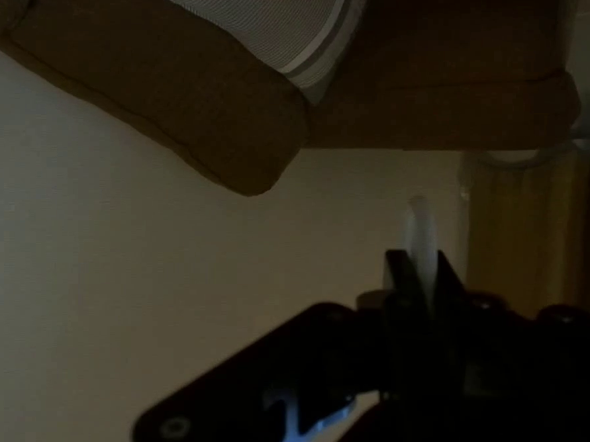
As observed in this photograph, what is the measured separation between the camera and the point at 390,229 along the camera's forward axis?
55.26 inches

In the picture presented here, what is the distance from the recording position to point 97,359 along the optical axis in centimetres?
121.6

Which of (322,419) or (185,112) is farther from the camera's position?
(185,112)

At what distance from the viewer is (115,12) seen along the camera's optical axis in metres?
0.91

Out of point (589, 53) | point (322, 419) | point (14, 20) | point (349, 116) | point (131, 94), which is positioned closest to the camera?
point (322, 419)

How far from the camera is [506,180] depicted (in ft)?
3.98

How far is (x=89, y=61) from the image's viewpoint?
0.96 meters

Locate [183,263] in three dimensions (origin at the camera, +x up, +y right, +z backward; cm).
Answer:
(-11.6, -30.1, -133.7)

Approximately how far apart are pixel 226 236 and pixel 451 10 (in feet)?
2.70

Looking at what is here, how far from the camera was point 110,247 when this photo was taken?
1.20 m

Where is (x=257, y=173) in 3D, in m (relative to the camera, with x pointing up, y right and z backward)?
(0.117, -0.090, -1.212)

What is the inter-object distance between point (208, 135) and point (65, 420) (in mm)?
753

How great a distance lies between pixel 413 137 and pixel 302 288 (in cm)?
63.8

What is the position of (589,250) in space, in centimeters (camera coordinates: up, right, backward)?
(-6.8, 68.4, -108.9)

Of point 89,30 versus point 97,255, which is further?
point 97,255

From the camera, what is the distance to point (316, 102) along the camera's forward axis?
119.3 cm

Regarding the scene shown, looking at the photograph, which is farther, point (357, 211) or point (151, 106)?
point (357, 211)

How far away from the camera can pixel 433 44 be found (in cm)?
100.6

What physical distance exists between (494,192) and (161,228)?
864 mm

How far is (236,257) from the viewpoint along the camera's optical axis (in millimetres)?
1442

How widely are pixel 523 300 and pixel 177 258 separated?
2.908ft

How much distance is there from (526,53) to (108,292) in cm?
106.8

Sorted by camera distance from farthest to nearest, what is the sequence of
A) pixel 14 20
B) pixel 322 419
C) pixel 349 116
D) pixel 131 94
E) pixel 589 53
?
pixel 589 53 → pixel 349 116 → pixel 131 94 → pixel 14 20 → pixel 322 419
